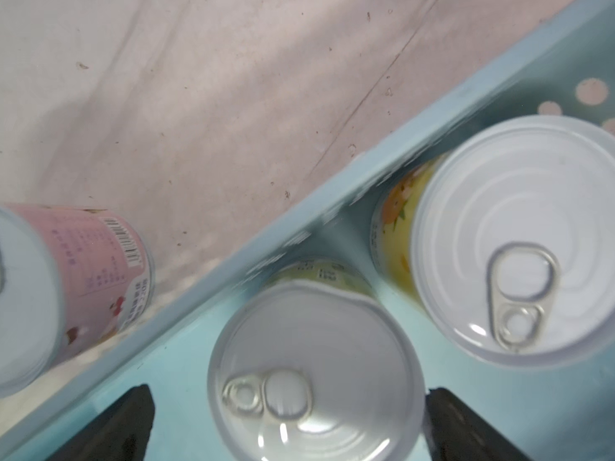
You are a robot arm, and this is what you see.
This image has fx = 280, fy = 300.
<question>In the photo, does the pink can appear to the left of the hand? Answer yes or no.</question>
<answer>yes</answer>
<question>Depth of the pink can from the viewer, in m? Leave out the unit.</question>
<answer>0.109</answer>
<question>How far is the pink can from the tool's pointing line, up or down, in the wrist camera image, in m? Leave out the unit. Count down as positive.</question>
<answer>-0.026</answer>
